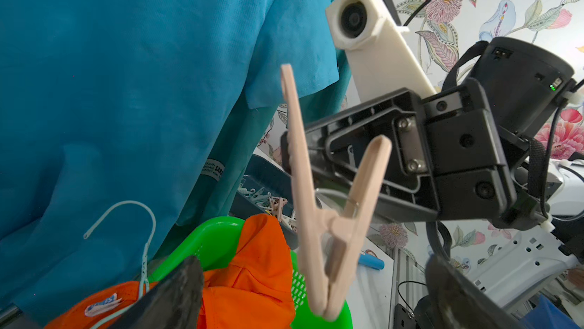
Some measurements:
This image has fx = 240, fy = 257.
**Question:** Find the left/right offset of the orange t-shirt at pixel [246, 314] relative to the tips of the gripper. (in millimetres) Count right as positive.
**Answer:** -90

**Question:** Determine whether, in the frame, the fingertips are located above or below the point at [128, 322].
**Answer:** above

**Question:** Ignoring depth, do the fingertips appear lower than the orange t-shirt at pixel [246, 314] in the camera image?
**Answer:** no

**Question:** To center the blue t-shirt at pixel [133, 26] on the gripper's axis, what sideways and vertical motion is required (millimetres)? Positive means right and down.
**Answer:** [-182, -72]

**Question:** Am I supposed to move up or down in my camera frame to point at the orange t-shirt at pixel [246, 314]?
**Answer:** down

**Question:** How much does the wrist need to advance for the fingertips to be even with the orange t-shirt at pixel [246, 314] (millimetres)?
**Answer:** 115

